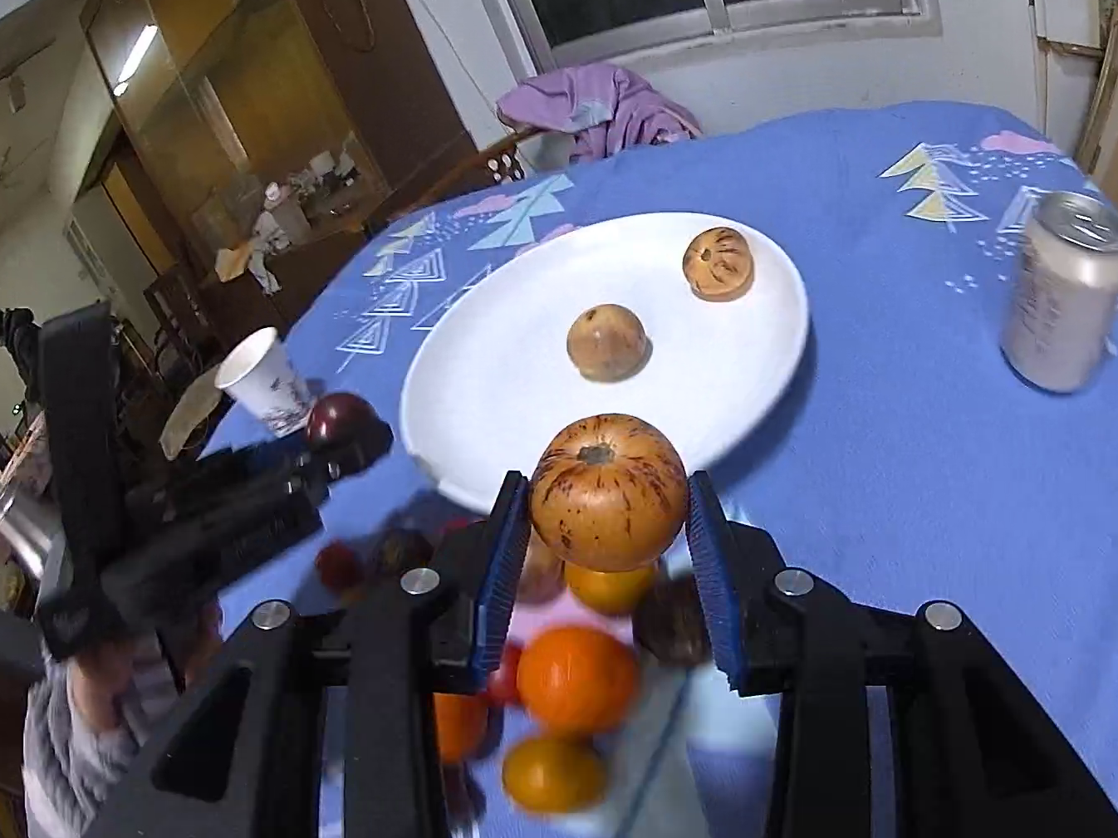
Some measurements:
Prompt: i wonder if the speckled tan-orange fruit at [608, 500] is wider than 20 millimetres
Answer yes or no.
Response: yes

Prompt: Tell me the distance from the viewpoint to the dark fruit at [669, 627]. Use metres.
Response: 0.178

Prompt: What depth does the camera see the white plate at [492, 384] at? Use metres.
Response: 0.347

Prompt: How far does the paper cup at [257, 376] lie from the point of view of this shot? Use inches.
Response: 14.0

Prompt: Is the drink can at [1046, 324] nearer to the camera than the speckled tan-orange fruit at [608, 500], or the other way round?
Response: speckled tan-orange fruit

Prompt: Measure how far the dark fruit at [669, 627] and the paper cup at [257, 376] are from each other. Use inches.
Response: 14.7

